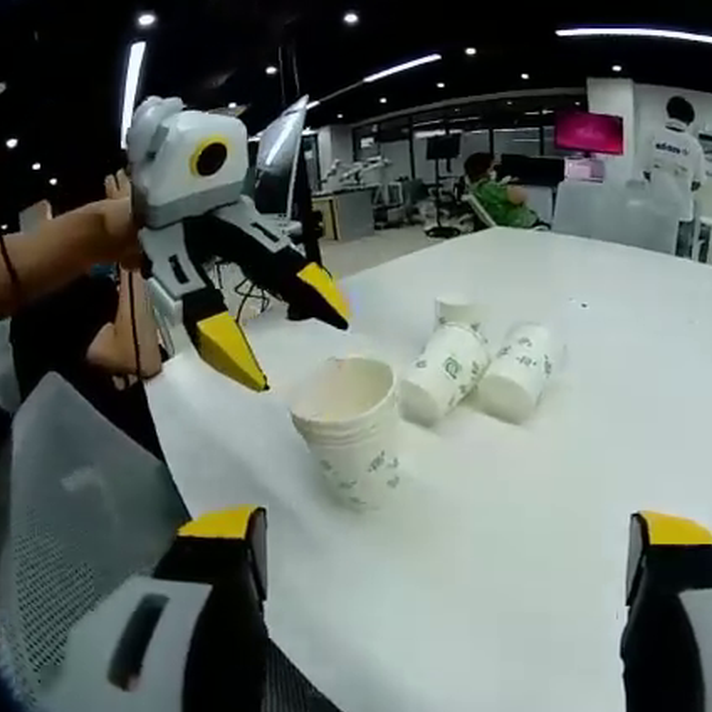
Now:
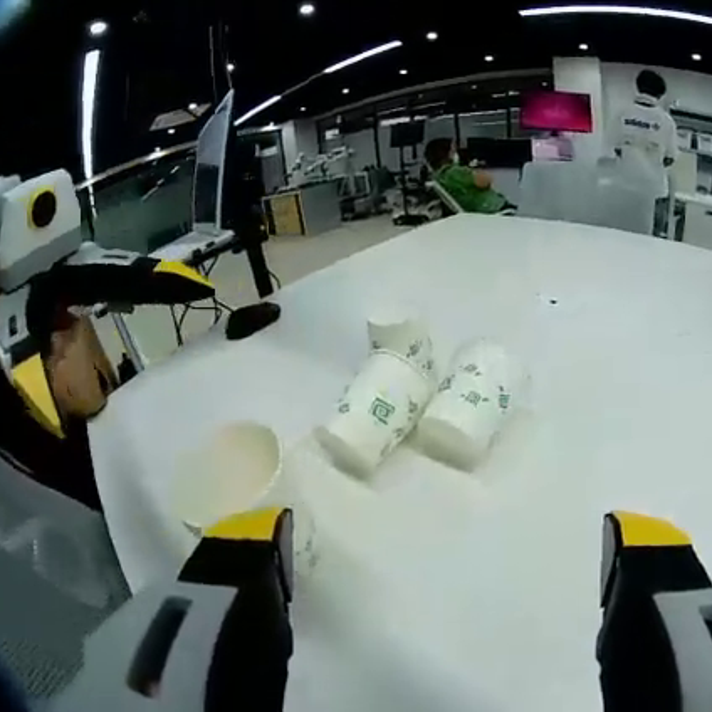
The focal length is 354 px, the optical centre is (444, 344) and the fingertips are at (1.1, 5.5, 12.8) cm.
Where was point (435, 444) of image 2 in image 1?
[492, 399]
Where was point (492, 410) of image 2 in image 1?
[540, 373]
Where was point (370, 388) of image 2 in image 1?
[443, 350]
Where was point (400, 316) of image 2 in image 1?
[465, 299]
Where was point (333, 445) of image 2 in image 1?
[408, 397]
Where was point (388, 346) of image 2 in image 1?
[456, 321]
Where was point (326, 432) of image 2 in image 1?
[406, 382]
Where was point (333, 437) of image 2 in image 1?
[412, 386]
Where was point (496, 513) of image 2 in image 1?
[540, 455]
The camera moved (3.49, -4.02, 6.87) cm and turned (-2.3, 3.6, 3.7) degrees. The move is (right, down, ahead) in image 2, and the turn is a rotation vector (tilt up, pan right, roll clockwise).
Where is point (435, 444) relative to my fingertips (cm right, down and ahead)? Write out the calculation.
Same point in image 1: (492, 399)
Lens distortion: small
Corrected for the turn = (492, 399) rotated by (2.3, -3.6, -3.7) degrees = (472, 382)
Disparity in y = 382 - 444 = -62 px
Pixels from centre = 382 - 344 = 38 px
Depth = (focal length × move down - pixels from centre × move ahead) / disparity = (354 × (-4.02) - 38 × 6.87) / (-62) = (-1423.08 - 261.06) / (-62) = -1684.14 / (-62) = 27.2 cm
Right of the camera ≈ -0.7 cm
Down from the camera ≈ 7.9 cm
Offset = (right, down, depth) - fingertips = (-0.7, 7.9, 27.2) - (1.1, 5.5, 12.8) = (-1.8, 2.4, 14.4) cm
Is that point where the fingertips would close? no
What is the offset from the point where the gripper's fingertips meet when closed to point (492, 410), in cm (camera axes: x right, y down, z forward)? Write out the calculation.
Same point in image 1: (540, 373)
Lens distortion: small
Corrected for the turn = (540, 373) rotated by (2.3, -3.6, -3.7) degrees = (518, 353)
Disparity in y = 353 - 410 = -57 px
Pixels from centre = 353 - 344 = 9 px
Depth = (focal length × move down - pixels from centre × move ahead) / disparity = (354 × (-4.02) - 9 × 6.87) / (-57) = (-1423.08 - 61.83) / (-57) = -1484.91 / (-57) = 26.1 cm
Right of the camera ≈ 3.6 cm
Down from the camera ≈ 5.0 cm
Offset = (right, down, depth) - fingertips = (3.6, 5.0, 26.1) - (1.1, 5.5, 12.8) = (2.5, -0.5, 13.3) cm
Is that point where the fingertips would close? no
